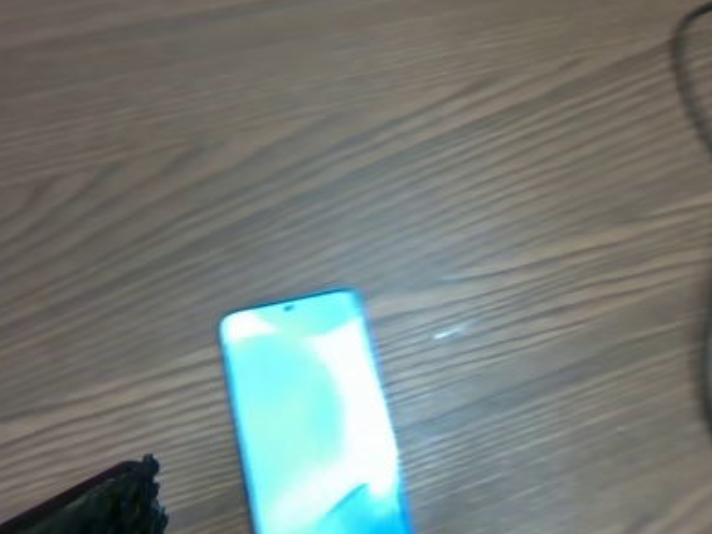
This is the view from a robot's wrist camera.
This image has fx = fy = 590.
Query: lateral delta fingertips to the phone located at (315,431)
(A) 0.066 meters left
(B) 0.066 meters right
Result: (A)
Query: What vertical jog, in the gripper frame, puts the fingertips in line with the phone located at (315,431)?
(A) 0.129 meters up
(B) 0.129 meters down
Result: (B)
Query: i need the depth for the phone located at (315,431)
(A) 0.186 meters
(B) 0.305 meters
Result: (B)
